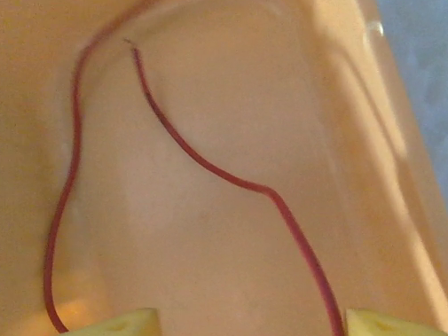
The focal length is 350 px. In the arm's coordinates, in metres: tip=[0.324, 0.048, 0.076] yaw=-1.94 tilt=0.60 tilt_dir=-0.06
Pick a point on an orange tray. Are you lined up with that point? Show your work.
Orange tray: at (231, 111)
Going straight down, the gripper lands at: (279, 290)
Gap right in the picture ≈ -0.022 m
Gap up in the picture ≈ 0.084 m
Picture right, in the arm's axes = (cos(yaw), sin(yaw)) = (cos(-1.94), sin(-1.94)) = (-0.361, -0.933)
Picture up, in the arm's axes = (-sin(yaw), cos(yaw)) = (0.933, -0.361)
Move = gap right × picture right + gap up × picture up = -0.022 × (-0.361, -0.933) + 0.084 × (0.933, -0.361) = (0.086, -0.010) m
New position = tip + move = (0.324, 0.048) + (0.086, -0.010) = (0.410, 0.038) m
Distance to move = √(0.086² + (-0.010)²) = 0.087 m
Lined up (within 0.02 m)? 0.087 ≥ 0.02, so no
